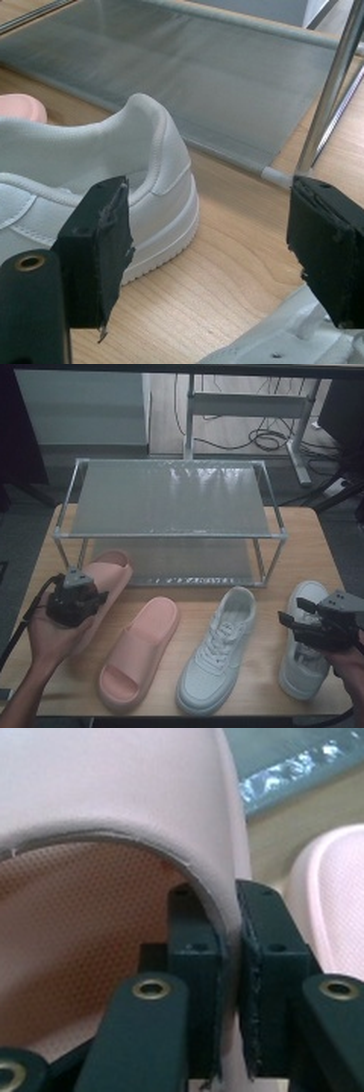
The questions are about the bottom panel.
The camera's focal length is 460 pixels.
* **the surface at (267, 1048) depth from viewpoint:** 84 millimeters
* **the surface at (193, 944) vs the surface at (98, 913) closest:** the surface at (193, 944)
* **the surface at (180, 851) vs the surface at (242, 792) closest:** the surface at (180, 851)
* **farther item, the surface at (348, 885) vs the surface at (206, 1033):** the surface at (348, 885)
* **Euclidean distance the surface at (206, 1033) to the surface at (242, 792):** 215 millimeters
